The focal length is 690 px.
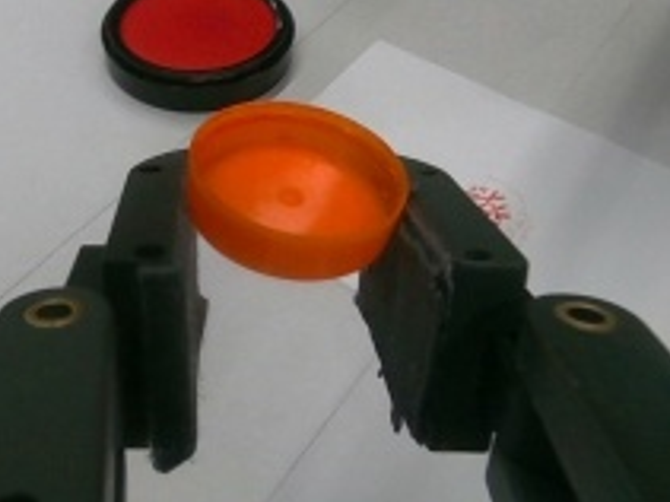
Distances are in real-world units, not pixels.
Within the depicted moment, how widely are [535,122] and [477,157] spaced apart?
29mm

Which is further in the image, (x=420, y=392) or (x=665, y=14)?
(x=665, y=14)

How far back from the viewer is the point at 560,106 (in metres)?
0.26

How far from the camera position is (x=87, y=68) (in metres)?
0.24

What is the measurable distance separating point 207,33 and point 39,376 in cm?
20.2

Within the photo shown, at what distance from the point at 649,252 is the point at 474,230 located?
0.15 m

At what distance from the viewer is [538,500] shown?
0.08m

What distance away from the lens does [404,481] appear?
16.5 cm

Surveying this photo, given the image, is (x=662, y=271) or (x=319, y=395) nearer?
(x=319, y=395)

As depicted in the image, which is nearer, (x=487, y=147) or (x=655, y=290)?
(x=655, y=290)

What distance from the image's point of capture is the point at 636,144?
0.25 m

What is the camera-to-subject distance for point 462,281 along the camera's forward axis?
0.261 ft

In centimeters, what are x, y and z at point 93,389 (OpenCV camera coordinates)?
(-2.2, 1.3, 6.1)

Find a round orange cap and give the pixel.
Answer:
(296,189)

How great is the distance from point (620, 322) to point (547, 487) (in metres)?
0.02

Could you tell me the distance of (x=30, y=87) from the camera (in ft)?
0.77

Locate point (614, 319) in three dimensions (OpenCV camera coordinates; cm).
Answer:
(3.0, 0.7, 7.9)

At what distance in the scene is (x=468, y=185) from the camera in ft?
0.74
